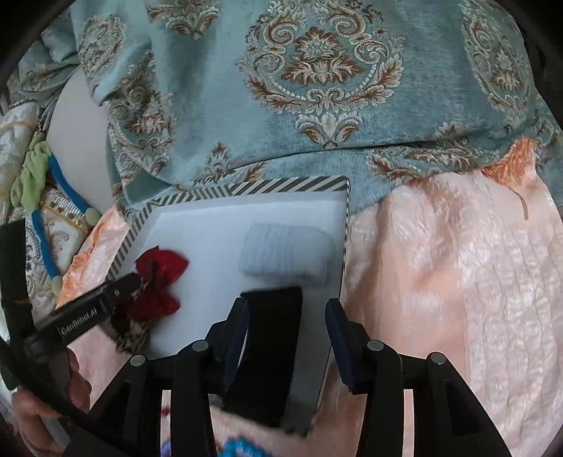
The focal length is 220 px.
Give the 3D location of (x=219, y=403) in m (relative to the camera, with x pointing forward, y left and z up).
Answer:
(0.122, 0.046, -0.110)

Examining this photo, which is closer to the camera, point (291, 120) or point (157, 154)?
point (291, 120)

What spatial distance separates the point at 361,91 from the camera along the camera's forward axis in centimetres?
20.1

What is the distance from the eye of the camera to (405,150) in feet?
0.723

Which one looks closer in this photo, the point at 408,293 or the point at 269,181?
the point at 408,293

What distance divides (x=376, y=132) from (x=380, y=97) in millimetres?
47

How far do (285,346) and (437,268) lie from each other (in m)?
0.147

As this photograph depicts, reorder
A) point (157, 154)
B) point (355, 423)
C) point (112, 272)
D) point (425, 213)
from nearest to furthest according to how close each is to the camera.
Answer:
point (355, 423)
point (425, 213)
point (112, 272)
point (157, 154)

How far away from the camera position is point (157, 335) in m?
0.207

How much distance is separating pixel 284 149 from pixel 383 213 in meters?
0.154

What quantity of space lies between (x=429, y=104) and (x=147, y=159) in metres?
0.452

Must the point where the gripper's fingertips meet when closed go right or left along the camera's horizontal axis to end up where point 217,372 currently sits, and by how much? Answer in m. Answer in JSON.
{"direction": "left", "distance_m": 0.024}

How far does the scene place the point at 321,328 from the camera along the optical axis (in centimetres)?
16.5

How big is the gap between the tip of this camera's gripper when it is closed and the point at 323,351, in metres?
0.058

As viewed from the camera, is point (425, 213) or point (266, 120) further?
point (266, 120)

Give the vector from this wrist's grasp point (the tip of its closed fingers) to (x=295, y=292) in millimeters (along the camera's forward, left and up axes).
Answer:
(34, -8, 4)

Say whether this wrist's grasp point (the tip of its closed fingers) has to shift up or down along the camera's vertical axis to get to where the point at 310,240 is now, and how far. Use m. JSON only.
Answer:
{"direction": "up", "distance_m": 0.044}

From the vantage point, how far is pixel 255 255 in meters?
0.187

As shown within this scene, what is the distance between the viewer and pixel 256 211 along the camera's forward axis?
262 mm

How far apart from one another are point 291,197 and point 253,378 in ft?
0.627

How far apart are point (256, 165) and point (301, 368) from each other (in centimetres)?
25.6

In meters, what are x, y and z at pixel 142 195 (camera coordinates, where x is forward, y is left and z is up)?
(0.364, 0.286, 0.109)

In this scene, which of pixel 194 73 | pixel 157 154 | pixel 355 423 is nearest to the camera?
pixel 355 423

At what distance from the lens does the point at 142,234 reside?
0.312m

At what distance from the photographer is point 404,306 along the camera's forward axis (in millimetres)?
149

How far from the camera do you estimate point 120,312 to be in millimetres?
213

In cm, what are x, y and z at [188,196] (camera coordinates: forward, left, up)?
(29.2, 14.1, 7.8)
